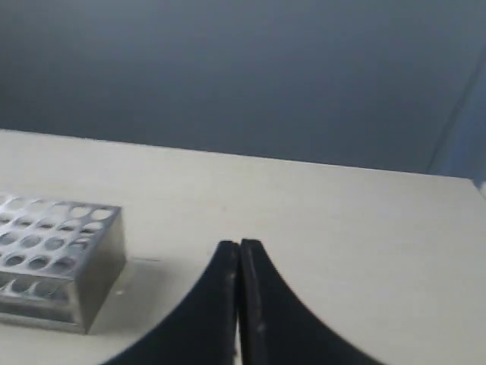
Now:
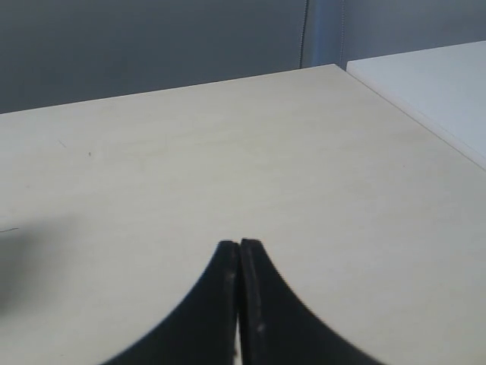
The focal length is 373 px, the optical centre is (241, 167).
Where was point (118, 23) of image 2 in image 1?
[272, 94]
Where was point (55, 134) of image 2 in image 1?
[199, 182]
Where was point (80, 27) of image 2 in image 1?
[240, 90]
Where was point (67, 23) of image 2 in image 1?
[232, 85]
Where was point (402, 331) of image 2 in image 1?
out of view
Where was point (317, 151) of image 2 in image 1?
[423, 280]
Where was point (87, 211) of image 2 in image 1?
hidden
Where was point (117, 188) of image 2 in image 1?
hidden
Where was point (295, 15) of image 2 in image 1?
[438, 123]
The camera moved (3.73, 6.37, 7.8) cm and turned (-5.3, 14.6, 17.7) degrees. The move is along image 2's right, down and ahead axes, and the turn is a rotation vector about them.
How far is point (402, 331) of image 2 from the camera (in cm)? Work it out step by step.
Match in image 1: out of view, so can't triangulate
Depth by eye ≈ 29.5 cm
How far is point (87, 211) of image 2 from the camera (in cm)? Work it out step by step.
Match in image 1: hidden, so can't triangulate
Depth by eye ≈ 42.2 cm
